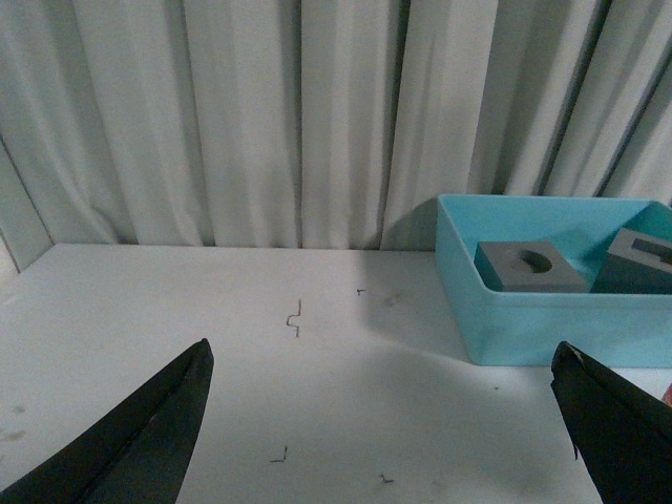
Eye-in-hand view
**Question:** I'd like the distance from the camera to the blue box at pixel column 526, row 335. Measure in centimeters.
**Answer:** 41.4 centimeters or so.

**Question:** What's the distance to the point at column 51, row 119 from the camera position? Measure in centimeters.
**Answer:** It's about 53.8 centimeters away.

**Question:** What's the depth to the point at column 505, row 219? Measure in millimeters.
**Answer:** I'd say 599 millimeters.

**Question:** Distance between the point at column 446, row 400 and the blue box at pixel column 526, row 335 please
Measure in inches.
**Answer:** Best guess: 4.0 inches.

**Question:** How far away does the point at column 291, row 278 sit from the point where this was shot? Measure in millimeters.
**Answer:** 582 millimeters, roughly.

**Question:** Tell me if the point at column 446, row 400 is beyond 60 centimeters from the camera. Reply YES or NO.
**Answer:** NO.

